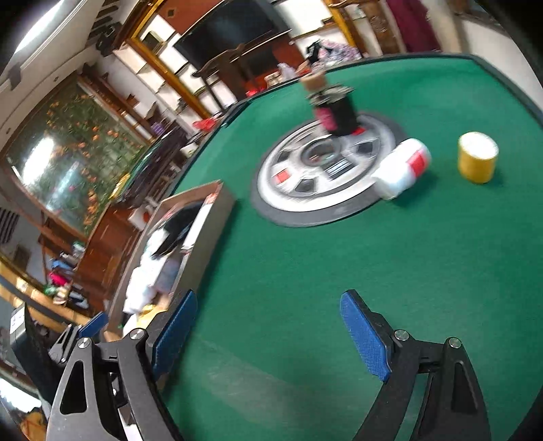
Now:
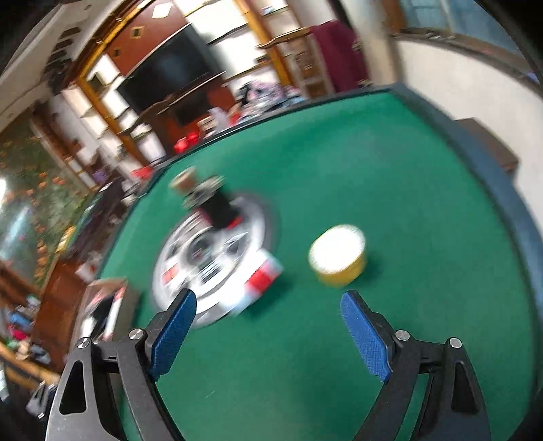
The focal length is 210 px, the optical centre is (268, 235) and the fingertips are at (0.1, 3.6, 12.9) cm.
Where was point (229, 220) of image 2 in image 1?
[352, 129]
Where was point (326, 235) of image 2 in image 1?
[466, 136]
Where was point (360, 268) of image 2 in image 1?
[491, 172]
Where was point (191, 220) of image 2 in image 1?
[299, 133]
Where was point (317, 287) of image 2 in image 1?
[460, 182]
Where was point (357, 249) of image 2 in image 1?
[492, 151]
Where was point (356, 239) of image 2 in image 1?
[490, 143]
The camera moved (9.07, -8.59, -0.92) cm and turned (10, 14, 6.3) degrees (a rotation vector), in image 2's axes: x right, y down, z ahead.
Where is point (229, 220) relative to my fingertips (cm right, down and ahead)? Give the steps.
Same point in image 1: (352, 129)
Lens distortion: too large to triangulate
Depth by eye ≈ 28.8 cm
Right of the camera = (x − centre x) × depth ÷ focal length = (229 − 268) × 28.8 ÷ 210 = -5.3 cm
Down from the camera = (y − centre y) × depth ÷ focal length = (220 − 235) × 28.8 ÷ 210 = -2.1 cm
From the fingertips = (right, down, depth) − fingertips = (-5.3, -2.1, 28.8) − (0.1, 3.6, 12.9) = (-5.4, -5.7, 15.9) cm
Between the fingers? no
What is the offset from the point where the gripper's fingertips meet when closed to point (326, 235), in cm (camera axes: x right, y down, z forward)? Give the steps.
Same point in image 1: (466, 136)
Lens distortion: too large to triangulate
Depth by eye ≈ 17.3 cm
Right of the camera ≈ 5.0 cm
Down from the camera ≈ 0.1 cm
From the fingertips = (right, down, depth) − fingertips = (5.0, 0.1, 17.3) − (0.1, 3.6, 12.9) = (4.9, -3.5, 4.4) cm
Between the fingers? no
